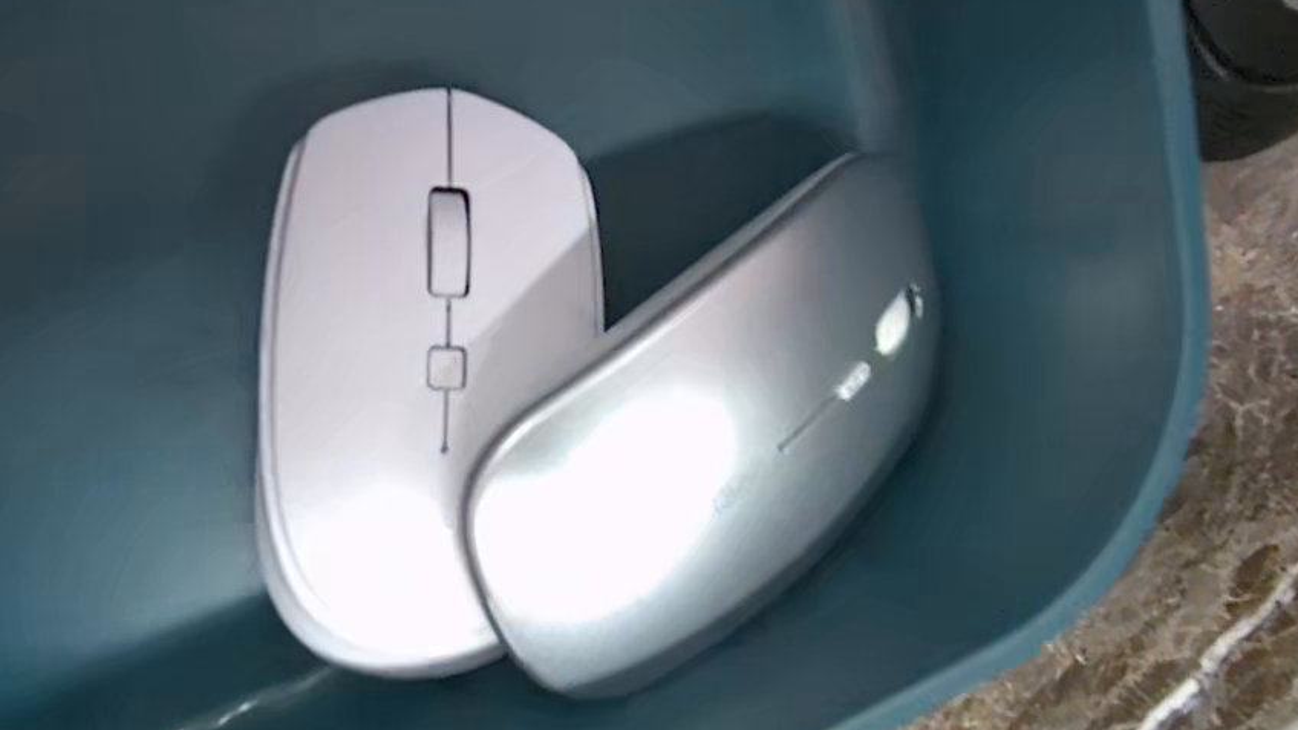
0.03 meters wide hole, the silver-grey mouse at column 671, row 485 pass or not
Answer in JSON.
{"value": false}

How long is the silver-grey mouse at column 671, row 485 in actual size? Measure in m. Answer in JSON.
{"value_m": 0.100}

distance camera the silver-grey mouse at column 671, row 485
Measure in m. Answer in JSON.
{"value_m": 0.167}

